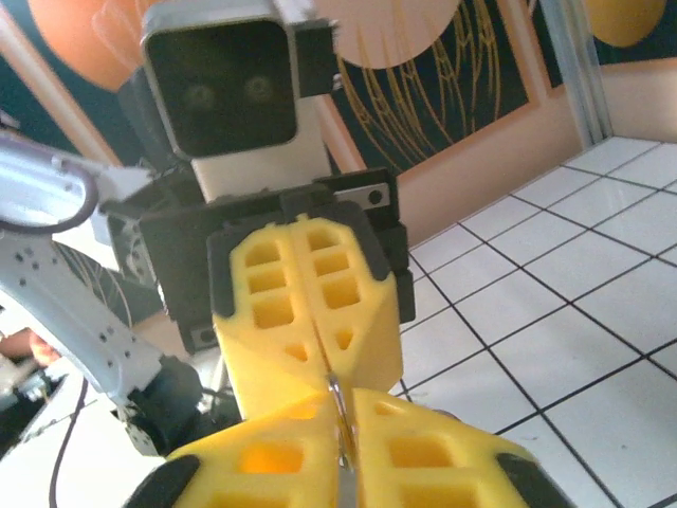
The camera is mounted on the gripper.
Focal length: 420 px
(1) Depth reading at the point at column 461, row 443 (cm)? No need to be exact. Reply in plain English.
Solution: The camera depth at the point at column 461, row 443 is 7 cm.
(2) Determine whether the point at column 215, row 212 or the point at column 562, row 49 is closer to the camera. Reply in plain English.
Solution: Comparing how far the point at column 215, row 212 and the point at column 562, row 49 are from the camera, the nearer is the point at column 215, row 212.
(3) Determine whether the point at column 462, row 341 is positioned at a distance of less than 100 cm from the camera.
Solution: yes
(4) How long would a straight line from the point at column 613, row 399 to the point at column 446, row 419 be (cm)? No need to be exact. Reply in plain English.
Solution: As the crow flies, the point at column 613, row 399 to the point at column 446, row 419 is 34 cm.
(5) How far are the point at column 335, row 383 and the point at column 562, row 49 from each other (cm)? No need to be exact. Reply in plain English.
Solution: In the real scene, the point at column 335, row 383 and the point at column 562, row 49 are separated by 80 cm, point to point.
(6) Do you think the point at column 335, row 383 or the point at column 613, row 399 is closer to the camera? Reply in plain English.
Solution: Of the point at column 335, row 383 and the point at column 613, row 399, the one in front from the camera's view is the point at column 335, row 383.
